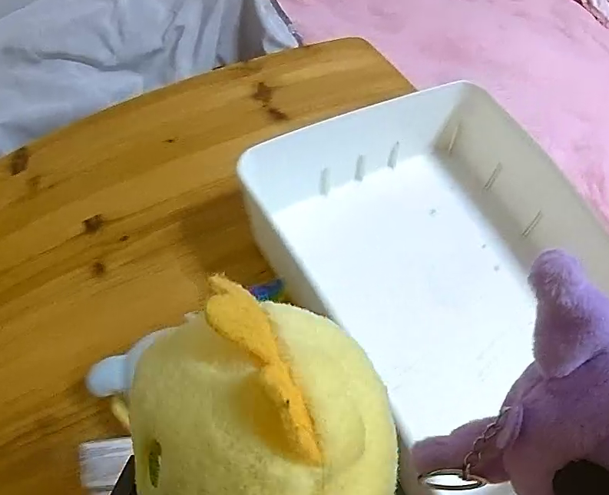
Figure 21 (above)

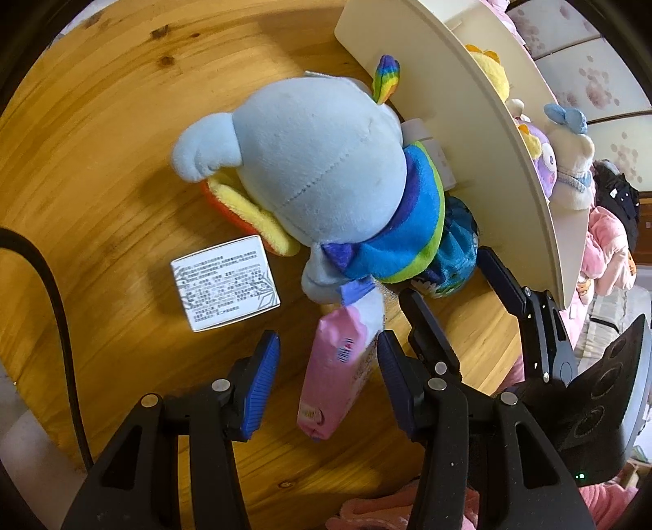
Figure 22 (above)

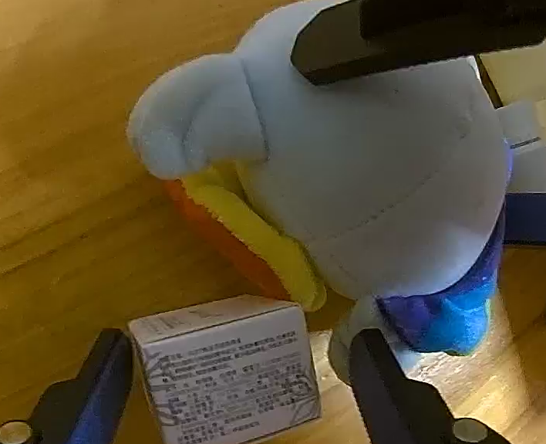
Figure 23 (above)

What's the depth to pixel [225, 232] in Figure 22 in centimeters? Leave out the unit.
13.0
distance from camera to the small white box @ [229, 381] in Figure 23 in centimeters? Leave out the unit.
10.5
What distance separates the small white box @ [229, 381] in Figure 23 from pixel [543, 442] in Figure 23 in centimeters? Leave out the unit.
20.2
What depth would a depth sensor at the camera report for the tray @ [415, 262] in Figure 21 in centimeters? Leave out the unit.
39.4
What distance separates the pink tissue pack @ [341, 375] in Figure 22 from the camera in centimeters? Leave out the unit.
10.8
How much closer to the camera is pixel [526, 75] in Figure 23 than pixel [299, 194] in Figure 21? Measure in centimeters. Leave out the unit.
22.6
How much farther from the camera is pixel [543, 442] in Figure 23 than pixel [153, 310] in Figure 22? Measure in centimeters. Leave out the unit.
8.8
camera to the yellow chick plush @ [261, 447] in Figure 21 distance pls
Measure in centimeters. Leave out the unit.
7.1
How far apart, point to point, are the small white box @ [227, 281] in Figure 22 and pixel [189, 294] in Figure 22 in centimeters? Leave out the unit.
1.7
